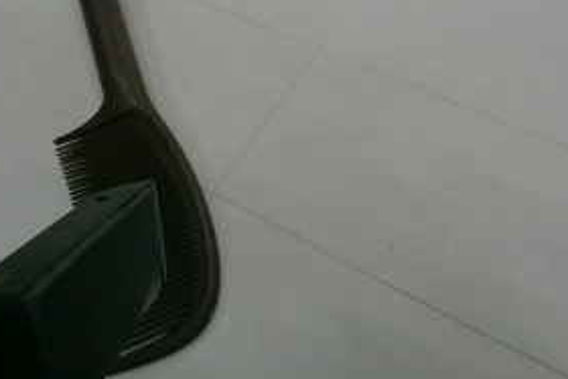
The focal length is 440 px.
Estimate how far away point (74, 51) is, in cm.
22.9
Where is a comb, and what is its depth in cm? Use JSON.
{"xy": [120, 148], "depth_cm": 19.5}
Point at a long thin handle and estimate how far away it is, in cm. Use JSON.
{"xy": [122, 84], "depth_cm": 20.3}
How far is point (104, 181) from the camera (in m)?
0.19
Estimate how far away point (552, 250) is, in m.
0.18
